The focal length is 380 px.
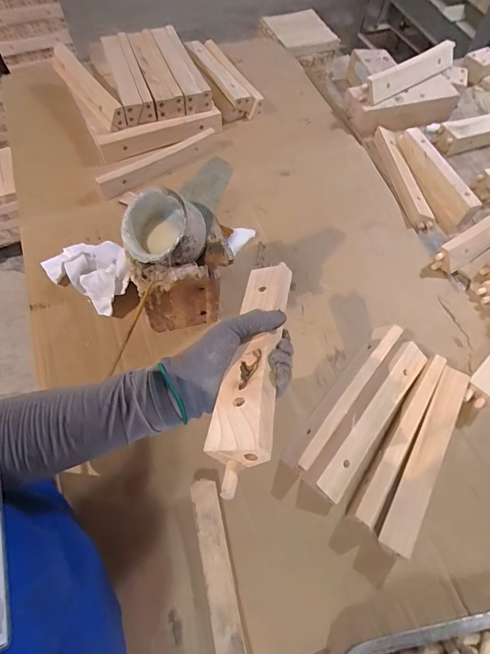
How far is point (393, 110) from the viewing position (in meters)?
0.773

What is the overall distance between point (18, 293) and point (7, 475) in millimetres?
1342

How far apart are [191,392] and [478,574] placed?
1.344ft

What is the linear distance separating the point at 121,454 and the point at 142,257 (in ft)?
0.779

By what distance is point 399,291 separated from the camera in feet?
2.031

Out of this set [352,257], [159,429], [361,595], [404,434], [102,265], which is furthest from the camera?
[352,257]

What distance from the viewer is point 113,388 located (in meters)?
0.333

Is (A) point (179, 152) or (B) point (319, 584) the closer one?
(B) point (319, 584)

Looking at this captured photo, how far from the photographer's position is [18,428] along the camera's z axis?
0.324 meters

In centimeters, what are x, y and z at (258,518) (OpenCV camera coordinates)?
(1.6, 22.7, 44.8)

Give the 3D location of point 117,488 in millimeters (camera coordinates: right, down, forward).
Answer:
(-152, 191, 448)

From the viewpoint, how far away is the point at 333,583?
1.389ft

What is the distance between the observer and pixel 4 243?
1433mm

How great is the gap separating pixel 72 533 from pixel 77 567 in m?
0.044

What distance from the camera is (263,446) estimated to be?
10.87 inches

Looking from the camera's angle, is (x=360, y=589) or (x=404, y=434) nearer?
(x=360, y=589)

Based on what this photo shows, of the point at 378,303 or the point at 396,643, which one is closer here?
the point at 396,643

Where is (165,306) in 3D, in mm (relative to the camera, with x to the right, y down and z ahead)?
(-104, -27, 494)

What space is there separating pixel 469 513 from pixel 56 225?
0.730 metres

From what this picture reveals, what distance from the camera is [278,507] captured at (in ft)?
1.483

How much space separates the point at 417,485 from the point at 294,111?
74.6 cm

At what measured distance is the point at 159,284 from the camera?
0.441m

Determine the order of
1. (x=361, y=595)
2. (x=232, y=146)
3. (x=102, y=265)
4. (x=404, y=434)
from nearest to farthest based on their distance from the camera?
(x=361, y=595)
(x=404, y=434)
(x=102, y=265)
(x=232, y=146)
